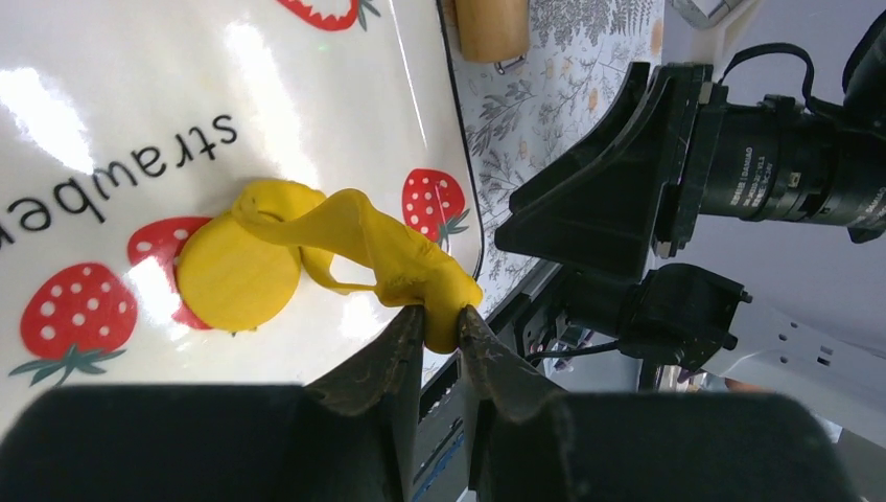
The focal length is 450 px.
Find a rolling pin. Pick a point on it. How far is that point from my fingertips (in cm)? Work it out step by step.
Where the fingertips would meet: at (438, 312), depth ≈ 14.9 cm
Rolling pin: at (499, 41), depth ≈ 24.9 cm
Ahead = object depth - fingertip depth = 24.9 - 14.9 = 10.0 cm
Right of the fingertips ≈ 3.3 cm
Down from the fingertips ≈ -13.8 cm
Straight-line distance = √(ahead² + right² + down²) = √(10.0² + 3.3² + (-13.8)²) = 17.4 cm
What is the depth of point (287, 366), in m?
0.226
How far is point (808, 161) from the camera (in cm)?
21.2
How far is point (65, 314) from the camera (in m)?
0.151
